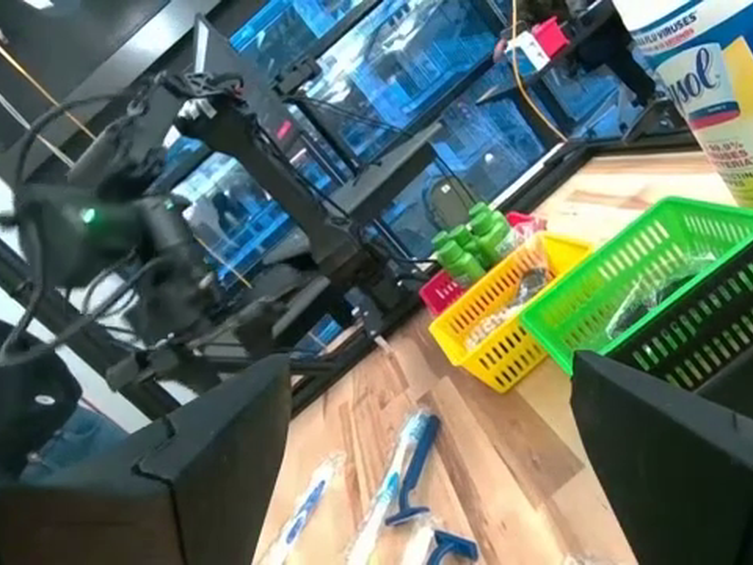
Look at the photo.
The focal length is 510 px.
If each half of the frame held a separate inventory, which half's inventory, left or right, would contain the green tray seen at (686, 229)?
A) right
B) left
A
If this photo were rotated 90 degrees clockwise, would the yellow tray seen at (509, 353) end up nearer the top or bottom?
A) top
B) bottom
B
